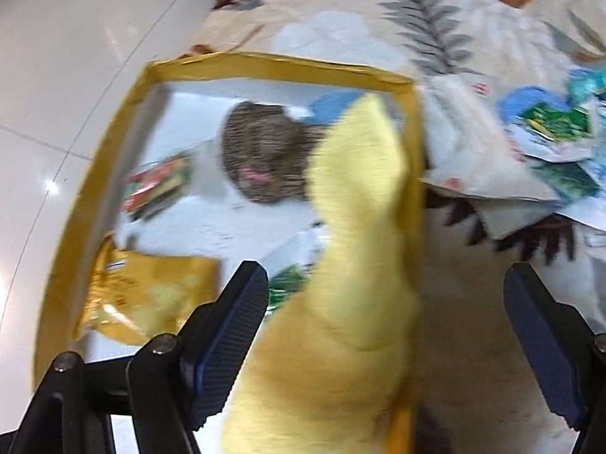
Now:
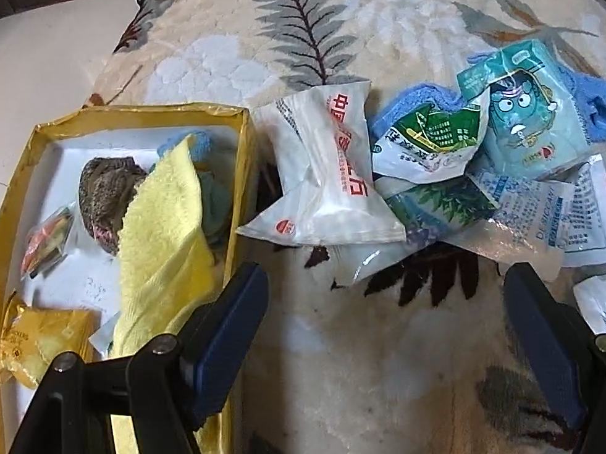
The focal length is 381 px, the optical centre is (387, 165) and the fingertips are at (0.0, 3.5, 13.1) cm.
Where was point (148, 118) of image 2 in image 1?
[302, 73]
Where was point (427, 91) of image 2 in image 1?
[537, 92]
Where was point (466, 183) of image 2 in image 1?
[577, 168]
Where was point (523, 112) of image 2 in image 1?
out of view
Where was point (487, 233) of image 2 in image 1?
[594, 207]
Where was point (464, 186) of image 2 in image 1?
[576, 169]
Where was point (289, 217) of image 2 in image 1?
[457, 176]
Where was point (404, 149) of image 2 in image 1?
[530, 134]
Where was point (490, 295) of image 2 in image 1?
[584, 261]
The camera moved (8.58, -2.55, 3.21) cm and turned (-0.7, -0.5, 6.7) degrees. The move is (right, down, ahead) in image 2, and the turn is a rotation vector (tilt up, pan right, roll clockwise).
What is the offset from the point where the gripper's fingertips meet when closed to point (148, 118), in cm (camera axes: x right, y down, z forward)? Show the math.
Same point in image 1: (302, 73)
Lens distortion: too large to triangulate
Estimated depth ≈ 19.1 cm
Right of the camera ≈ -14.0 cm
Down from the camera ≈ -2.7 cm
Offset = (right, down, depth) - fingertips = (-14.0, -2.7, 19.1) - (0.0, 3.5, 13.1) = (-14.0, -6.2, 6.0) cm
Between the fingers? no
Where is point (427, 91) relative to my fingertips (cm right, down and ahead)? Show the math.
Same point in image 1: (537, 92)
Lens distortion: too large to triangulate
Estimated depth ≈ 24.8 cm
Right of the camera = (x - centre x) * depth / focal length = (427 - 387) * 24.8 / 381 = 2.6 cm
Down from the camera = (y - centre y) * depth / focal length = (91 - 165) * 24.8 / 381 = -4.8 cm
Offset = (right, down, depth) - fingertips = (2.6, -4.8, 24.8) - (0.0, 3.5, 13.1) = (2.6, -8.3, 11.7) cm
Between the fingers? no
